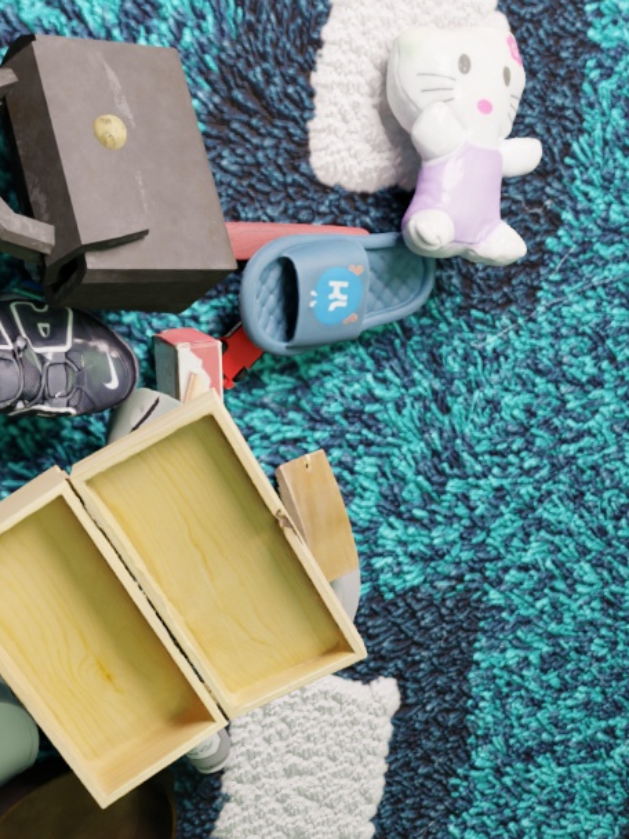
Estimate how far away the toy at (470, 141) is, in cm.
108.1
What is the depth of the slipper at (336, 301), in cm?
107.6
